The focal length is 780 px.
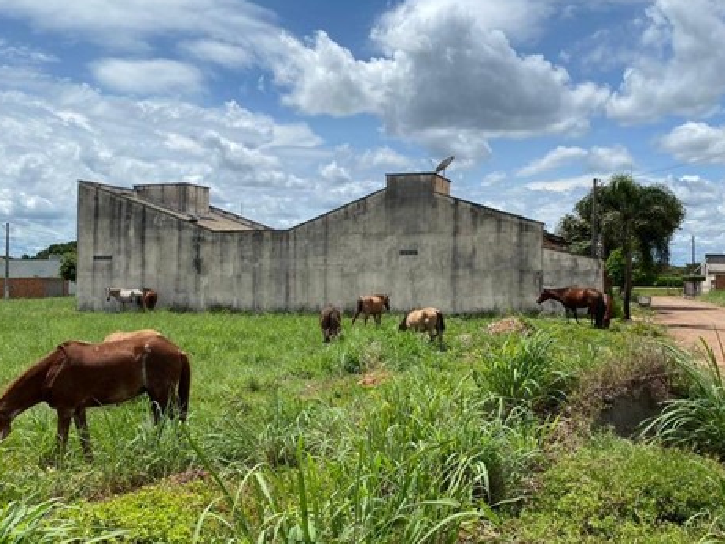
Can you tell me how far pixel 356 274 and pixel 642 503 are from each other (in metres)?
26.9

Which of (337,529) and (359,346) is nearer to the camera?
(337,529)

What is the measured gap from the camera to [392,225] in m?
31.9

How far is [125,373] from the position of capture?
26.9ft

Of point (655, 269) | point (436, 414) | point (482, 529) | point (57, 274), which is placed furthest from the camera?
point (57, 274)

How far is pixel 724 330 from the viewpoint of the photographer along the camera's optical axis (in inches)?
1069

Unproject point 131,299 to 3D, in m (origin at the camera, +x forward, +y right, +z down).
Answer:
(34.73, -10.37, 1.23)

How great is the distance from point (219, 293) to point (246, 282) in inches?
55.7

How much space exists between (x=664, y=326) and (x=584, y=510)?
2394 cm

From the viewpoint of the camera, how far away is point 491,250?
99.8 ft

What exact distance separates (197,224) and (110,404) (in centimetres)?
2802

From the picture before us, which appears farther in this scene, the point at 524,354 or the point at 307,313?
the point at 307,313

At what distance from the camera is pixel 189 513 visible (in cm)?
514

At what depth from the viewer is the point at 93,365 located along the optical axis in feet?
26.1

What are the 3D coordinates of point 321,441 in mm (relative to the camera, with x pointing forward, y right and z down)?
(6387, -335, 1379)

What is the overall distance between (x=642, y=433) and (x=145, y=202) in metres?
33.6

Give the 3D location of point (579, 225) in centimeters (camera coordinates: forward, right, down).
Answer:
(4714, 1311, -281)

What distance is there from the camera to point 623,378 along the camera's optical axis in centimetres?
749

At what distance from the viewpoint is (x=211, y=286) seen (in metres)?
34.6

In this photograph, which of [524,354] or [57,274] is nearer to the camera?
[524,354]

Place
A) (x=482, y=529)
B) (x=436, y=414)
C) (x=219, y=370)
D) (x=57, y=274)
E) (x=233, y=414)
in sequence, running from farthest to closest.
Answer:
1. (x=57, y=274)
2. (x=219, y=370)
3. (x=233, y=414)
4. (x=436, y=414)
5. (x=482, y=529)

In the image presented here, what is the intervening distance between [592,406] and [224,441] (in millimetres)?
3427

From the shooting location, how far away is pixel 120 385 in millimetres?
8172
